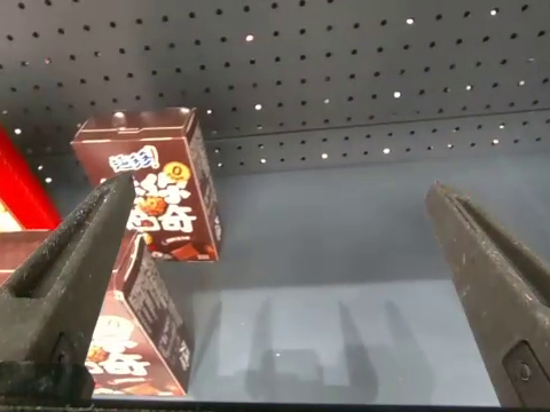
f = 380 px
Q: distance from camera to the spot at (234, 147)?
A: 44.4 cm
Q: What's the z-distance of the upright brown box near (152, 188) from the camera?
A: 30.3 cm
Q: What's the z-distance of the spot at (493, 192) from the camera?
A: 43.1 cm
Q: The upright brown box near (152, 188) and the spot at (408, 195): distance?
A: 28.2 cm
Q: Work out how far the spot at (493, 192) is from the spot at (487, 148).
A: 6.9 cm
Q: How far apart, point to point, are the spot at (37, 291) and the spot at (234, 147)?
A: 38.1 cm
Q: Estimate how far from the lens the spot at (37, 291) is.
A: 7.3 cm
